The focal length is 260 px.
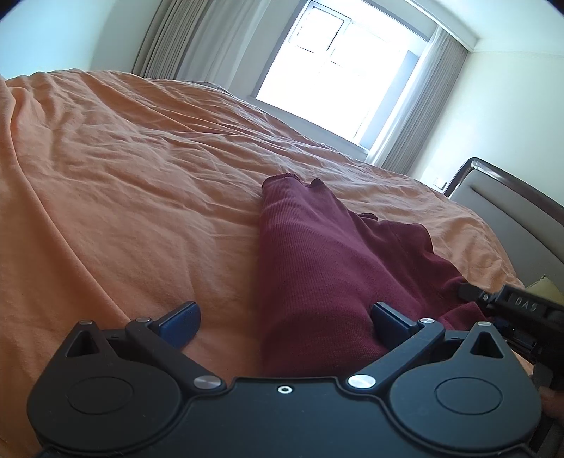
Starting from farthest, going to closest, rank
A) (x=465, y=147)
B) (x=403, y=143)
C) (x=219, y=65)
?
(x=403, y=143) → (x=219, y=65) → (x=465, y=147)

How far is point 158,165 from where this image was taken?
0.261 meters

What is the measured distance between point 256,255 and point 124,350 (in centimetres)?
14.1

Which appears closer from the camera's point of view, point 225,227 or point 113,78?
point 225,227

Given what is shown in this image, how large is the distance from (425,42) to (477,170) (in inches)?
70.98

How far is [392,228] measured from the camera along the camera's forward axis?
26.4cm

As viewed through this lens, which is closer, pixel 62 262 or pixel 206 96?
pixel 62 262

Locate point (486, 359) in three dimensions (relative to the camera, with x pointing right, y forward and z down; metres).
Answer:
(0.061, 0.057, 0.036)

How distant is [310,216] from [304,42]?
321.2cm

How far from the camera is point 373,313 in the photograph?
13.4 centimetres

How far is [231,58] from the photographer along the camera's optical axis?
2.063 m

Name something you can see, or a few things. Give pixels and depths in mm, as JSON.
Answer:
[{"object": "bedspread", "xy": [123, 169], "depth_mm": 208}]

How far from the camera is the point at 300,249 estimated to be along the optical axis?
164mm

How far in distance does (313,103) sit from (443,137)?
1.480 metres

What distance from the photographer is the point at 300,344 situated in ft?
0.388

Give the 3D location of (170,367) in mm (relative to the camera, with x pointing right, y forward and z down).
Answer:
(-33, 66, 36)

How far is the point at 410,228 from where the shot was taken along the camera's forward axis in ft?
0.867

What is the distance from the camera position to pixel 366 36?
2379 mm
